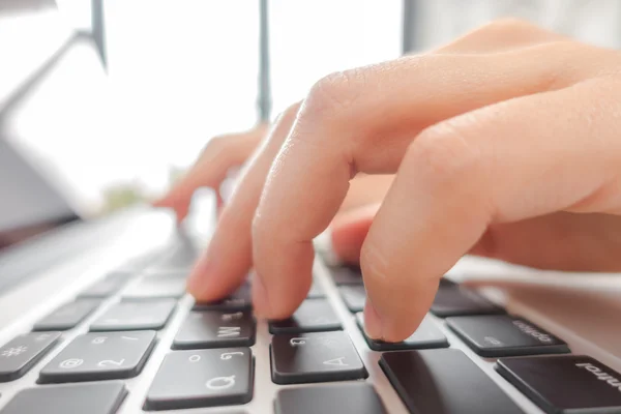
From the viewpoint of this photo, the letter w key at (215,331) is 110 millimetres away.
The image puts the spot at (414,70) at a depth of 106 millimetres.
The spot at (388,218) is at a depth of 93 millimetres.
The spot at (392,215) has a depth from the camera of 92 millimetres.
The spot at (371,101) is at a depth of 103 millimetres.
